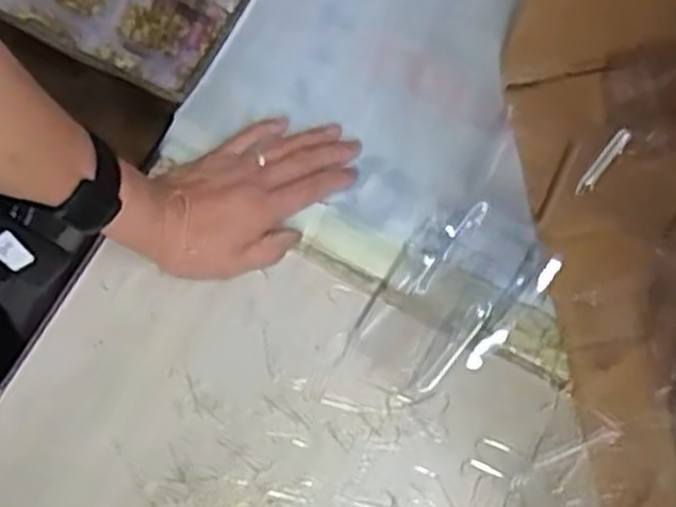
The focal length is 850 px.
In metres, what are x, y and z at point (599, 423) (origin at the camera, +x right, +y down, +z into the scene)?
(0.175, 0.113, 0.575)

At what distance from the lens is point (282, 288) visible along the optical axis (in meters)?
0.592

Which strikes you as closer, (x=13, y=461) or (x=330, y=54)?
(x=13, y=461)

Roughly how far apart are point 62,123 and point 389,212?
0.234m

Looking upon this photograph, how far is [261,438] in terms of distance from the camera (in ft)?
1.860

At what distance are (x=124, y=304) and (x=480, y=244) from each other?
0.254m

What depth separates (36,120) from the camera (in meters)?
0.449

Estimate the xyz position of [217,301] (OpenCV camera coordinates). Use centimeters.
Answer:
(-8.3, 3.3, 58.8)

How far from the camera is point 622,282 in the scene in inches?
23.21

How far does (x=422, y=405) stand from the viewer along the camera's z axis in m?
0.576

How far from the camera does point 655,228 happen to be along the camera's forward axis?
0.597 metres

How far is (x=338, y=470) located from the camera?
0.563 metres

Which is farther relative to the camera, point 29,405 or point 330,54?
point 330,54

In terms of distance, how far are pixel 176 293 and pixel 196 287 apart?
0.048 feet

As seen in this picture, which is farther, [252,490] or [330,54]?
[330,54]

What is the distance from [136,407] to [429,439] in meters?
0.197

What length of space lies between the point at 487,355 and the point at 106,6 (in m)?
0.513

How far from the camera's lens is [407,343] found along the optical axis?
58.6 centimetres

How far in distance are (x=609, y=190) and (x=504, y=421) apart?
18.0cm

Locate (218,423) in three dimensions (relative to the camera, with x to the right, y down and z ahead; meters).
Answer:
(-0.080, 0.113, 0.569)

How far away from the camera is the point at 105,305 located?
583 millimetres
